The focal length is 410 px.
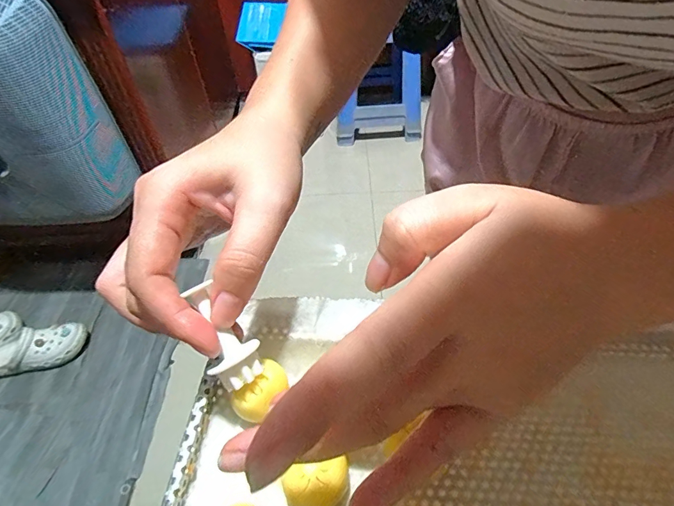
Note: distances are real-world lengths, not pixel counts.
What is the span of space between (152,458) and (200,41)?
1.508 meters

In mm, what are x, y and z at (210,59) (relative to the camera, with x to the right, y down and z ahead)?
(-528, -811, 1728)

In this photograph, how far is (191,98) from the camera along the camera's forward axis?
1683mm

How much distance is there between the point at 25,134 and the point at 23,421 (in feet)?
2.294

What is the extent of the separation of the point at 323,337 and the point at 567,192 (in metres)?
0.341

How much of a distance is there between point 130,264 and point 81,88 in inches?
36.22

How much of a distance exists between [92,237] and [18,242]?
191mm

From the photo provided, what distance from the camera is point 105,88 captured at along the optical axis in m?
0.936

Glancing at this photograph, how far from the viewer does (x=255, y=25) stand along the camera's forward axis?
1.517 m

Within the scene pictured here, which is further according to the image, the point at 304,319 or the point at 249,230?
the point at 304,319

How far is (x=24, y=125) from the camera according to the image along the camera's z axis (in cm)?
83.4

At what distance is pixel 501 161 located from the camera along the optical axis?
0.430 m

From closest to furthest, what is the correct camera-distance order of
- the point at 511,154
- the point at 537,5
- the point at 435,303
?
the point at 435,303, the point at 537,5, the point at 511,154

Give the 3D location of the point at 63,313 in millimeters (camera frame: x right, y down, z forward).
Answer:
(-810, 179, 1242)

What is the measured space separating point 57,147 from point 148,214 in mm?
911

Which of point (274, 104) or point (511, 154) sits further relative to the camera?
point (511, 154)

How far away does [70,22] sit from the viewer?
2.743ft

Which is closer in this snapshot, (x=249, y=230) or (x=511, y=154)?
(x=249, y=230)

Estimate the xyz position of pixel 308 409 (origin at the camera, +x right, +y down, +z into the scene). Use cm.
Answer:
(-0.7, 3.6, 9.5)

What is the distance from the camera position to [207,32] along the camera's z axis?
1.685 metres

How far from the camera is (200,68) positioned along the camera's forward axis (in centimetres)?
169.4

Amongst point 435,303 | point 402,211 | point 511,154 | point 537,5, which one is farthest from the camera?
point 511,154

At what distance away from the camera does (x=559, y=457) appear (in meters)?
0.183
